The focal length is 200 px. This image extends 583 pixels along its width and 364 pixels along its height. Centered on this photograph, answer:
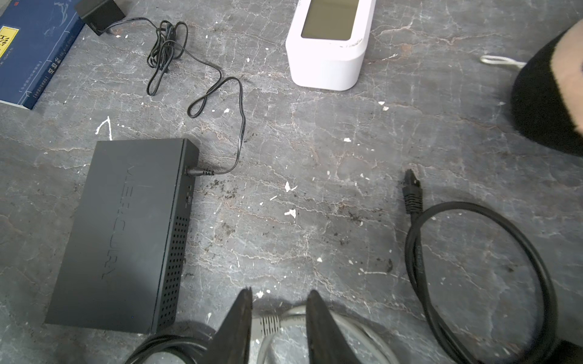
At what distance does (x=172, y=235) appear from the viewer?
0.180 meters

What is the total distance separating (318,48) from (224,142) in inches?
5.02

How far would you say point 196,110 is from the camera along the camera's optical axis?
241 mm

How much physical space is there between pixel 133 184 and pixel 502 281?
325mm

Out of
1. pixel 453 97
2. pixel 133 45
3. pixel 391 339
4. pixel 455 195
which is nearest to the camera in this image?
pixel 391 339

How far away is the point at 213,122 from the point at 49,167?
20.8 cm

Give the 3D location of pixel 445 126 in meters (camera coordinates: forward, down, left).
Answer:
(0.199, -0.051, -0.162)

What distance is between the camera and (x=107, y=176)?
203 millimetres

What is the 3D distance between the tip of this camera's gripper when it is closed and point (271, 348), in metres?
0.107

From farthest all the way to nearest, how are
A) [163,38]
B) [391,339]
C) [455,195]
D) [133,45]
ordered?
[133,45] > [163,38] > [455,195] > [391,339]

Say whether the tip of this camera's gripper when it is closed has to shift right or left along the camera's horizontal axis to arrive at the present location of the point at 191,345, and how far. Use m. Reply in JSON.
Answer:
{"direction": "left", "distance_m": 0.072}

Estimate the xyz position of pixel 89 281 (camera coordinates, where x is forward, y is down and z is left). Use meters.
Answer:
(0.178, 0.081, 0.165)

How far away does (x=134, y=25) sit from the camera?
296 mm

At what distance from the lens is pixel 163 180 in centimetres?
19.3

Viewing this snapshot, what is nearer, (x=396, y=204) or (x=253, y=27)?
(x=396, y=204)

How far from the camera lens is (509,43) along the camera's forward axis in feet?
0.700

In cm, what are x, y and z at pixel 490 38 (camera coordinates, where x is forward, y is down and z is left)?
(21.8, -14.4, -22.5)

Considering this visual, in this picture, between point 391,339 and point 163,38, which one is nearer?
point 391,339

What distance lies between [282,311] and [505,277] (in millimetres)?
179

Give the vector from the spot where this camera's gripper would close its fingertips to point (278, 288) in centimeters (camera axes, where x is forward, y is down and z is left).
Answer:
(8.5, 3.7, 0.0)

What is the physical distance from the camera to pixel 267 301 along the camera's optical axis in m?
0.177

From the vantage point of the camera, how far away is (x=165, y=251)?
17.5 cm

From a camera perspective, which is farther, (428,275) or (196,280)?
(196,280)

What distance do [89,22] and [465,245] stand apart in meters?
0.503

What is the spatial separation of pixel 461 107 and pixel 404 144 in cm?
6.8

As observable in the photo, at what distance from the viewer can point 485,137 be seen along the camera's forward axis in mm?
191

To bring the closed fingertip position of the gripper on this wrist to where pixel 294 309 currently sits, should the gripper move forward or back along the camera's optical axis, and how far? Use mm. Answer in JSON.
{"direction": "forward", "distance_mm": 76}
